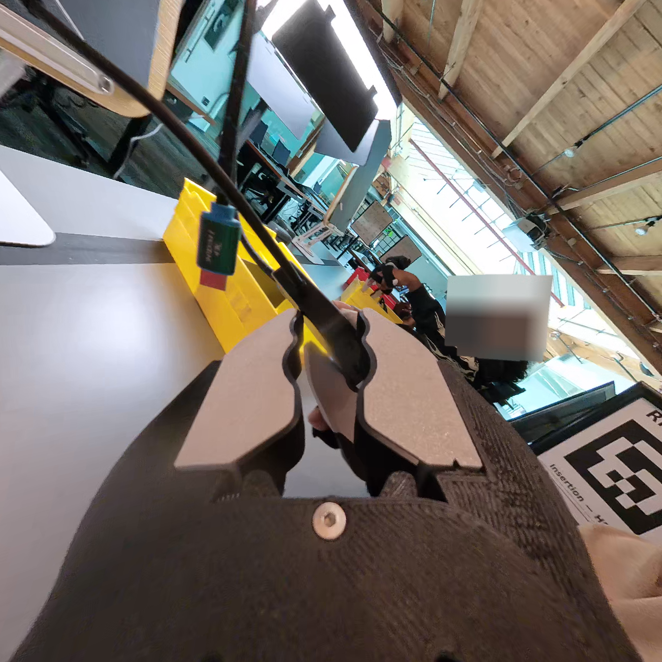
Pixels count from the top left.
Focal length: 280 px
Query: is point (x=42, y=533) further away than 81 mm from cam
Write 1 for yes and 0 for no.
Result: 1
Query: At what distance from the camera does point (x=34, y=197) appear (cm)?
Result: 31.5 cm
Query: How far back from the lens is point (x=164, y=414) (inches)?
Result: 2.9 in
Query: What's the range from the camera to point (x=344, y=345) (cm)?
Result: 13.0 cm
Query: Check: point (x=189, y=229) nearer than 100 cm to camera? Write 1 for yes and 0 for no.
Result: 1
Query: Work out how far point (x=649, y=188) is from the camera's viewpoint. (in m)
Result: 3.056 m
